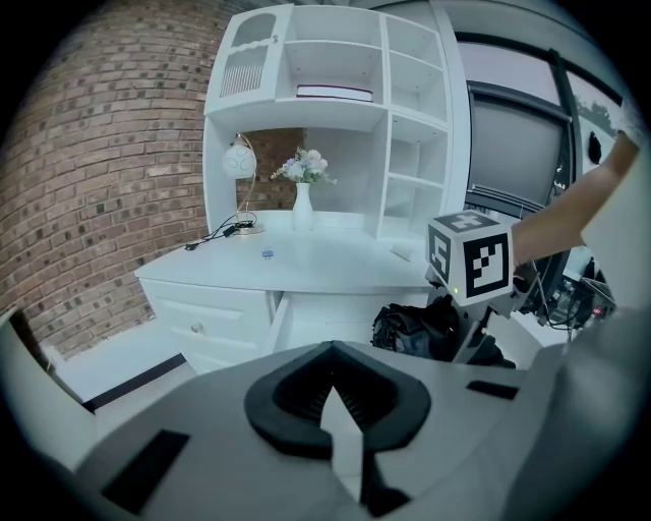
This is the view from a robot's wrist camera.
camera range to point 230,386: 5.2 cm
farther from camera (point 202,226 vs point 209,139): point 202,226
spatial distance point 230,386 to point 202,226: 95.0 cm
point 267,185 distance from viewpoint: 93.8 cm
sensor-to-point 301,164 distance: 52.7 cm
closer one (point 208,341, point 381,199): point 208,341
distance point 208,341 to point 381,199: 70.9 cm
